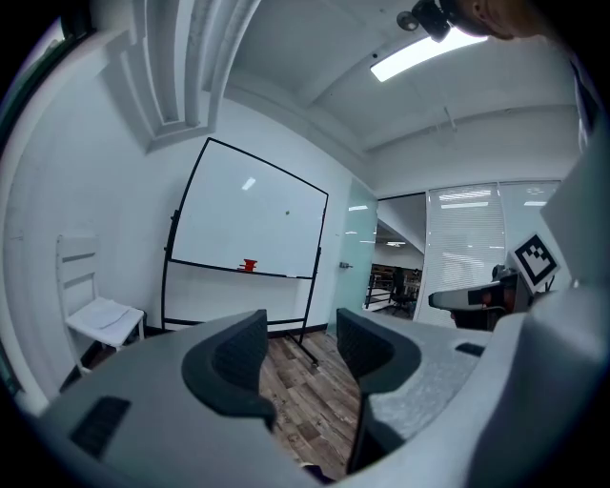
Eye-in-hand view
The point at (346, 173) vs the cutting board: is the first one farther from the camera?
I don't see a cutting board.

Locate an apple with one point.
I can't find the apple in this picture.

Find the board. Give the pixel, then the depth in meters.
(238, 223), 0.99m

